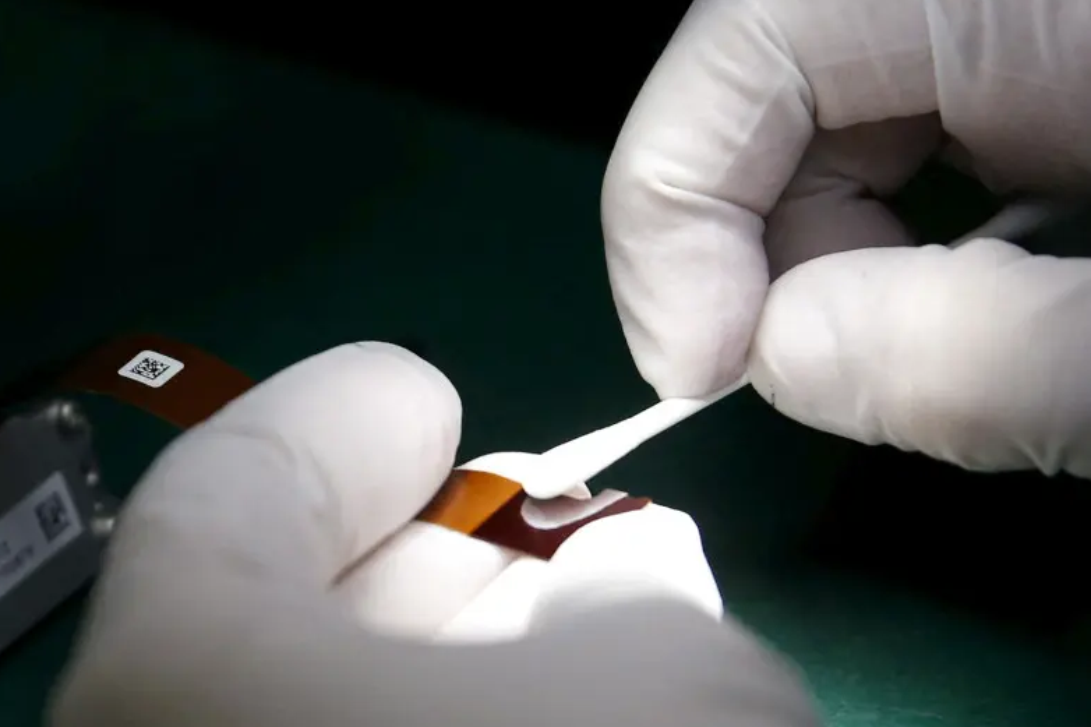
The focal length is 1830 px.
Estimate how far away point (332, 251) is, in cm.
27.4
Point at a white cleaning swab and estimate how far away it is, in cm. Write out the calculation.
Location: (671, 413)
Edge pixels: (528, 490), (1062, 203)
Apparent size = sqrt((1062 - 528)**2 + (490 - 203)**2) = 606 px
True size ~ 7.3 cm
Distance = focal length * true size / apparent size = 1830 * 7.3 / 606 = 22.0 cm
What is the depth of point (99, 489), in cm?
24.3
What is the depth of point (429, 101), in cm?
28.9
